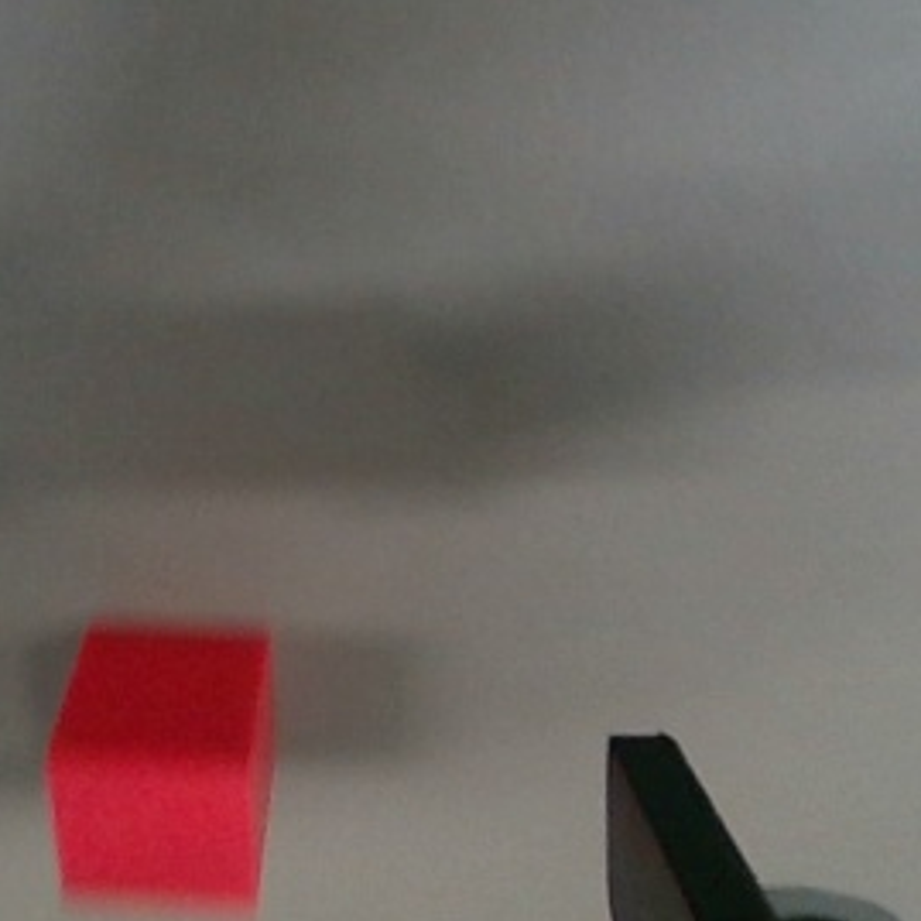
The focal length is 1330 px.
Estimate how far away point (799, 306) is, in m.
0.191
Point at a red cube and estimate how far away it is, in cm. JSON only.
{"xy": [166, 758], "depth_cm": 19.9}
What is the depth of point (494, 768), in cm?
23.5
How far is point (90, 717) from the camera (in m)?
0.206
